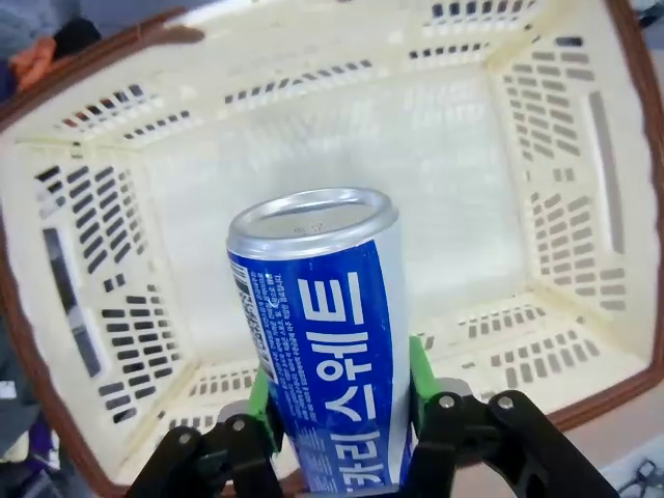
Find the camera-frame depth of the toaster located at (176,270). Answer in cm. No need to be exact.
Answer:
I don't see a toaster.
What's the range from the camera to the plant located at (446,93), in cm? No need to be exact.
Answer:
I'd need a view that shows the plant, and this one doesn't.
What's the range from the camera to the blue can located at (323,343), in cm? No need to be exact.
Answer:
10 cm
